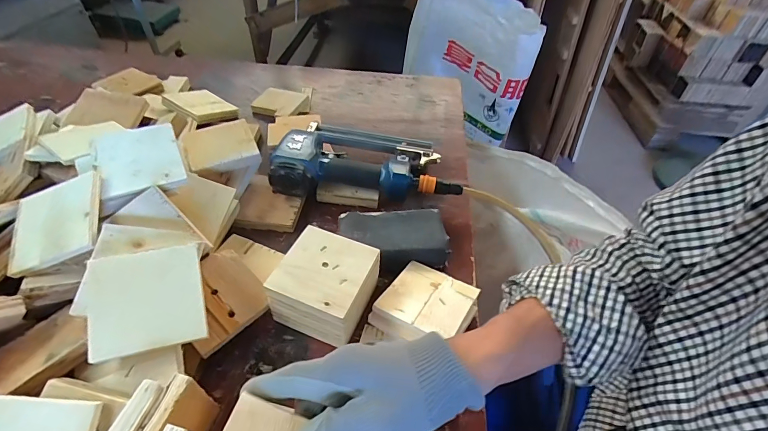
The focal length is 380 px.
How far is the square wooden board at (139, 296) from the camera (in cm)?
34.2
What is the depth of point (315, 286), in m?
0.382
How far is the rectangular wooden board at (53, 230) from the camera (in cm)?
39.1
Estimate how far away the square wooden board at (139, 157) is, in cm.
43.7
